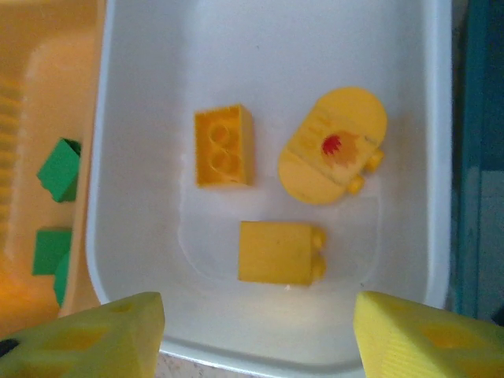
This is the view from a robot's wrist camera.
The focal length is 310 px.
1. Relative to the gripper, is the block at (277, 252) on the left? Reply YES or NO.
NO.
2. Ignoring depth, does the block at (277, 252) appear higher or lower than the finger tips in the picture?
Higher.
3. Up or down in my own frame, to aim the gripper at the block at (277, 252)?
down
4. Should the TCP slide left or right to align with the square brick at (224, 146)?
left
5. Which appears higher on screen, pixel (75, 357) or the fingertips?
The fingertips.
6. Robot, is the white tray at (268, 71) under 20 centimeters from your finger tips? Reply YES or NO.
YES.
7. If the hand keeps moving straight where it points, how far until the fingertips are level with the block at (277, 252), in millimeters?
60
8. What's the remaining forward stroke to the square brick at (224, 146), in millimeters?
106
